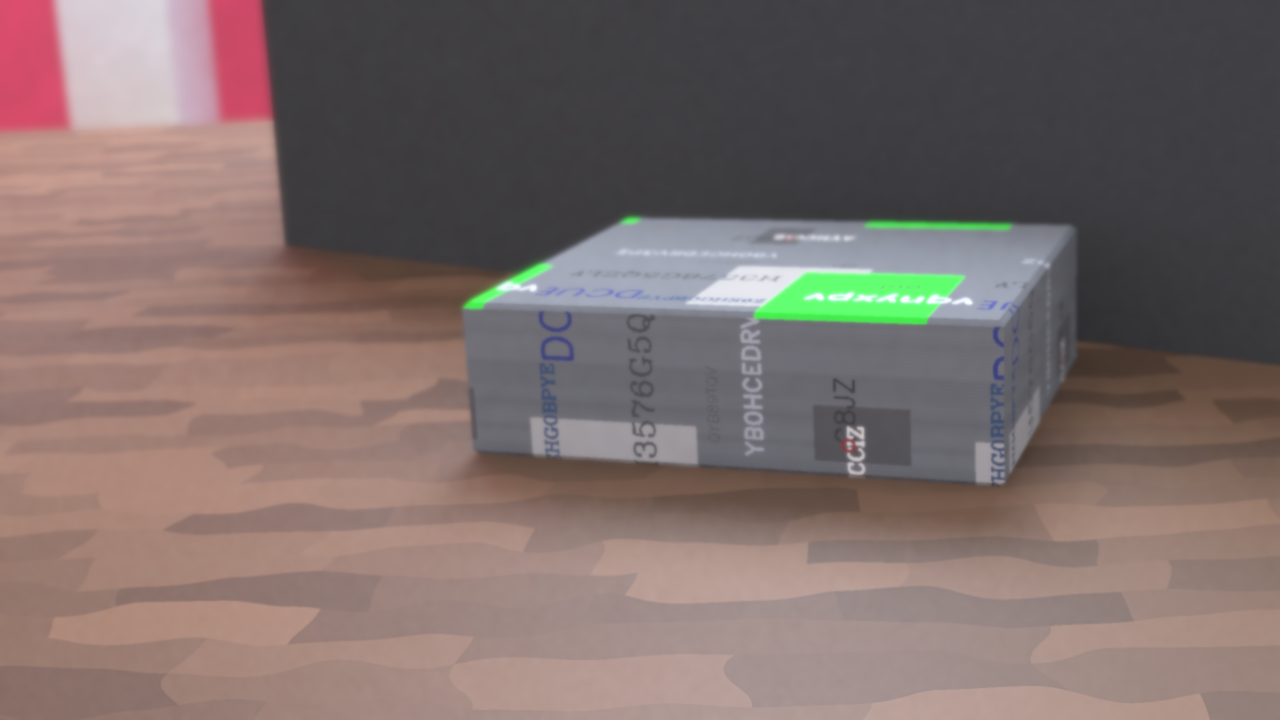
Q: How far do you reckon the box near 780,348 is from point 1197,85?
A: The box near 780,348 and point 1197,85 are 10.1 cm apart.
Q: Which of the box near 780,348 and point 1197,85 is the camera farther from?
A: Given the box near 780,348 and point 1197,85, the farther one from the lens is point 1197,85.
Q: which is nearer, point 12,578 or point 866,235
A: Between point 12,578 and point 866,235, the one more in the foreground is point 12,578.
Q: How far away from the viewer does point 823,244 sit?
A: The range from the camera to point 823,244 is 33.1 cm.
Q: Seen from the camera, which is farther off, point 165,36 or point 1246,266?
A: Between point 165,36 and point 1246,266, the greater distance from the camera belongs to point 165,36.
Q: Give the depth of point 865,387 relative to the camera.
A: Looking through the camera, point 865,387 is about 28.1 cm away.
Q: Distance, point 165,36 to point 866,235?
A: Going straight from point 165,36 to point 866,235 covers 311.3 cm.
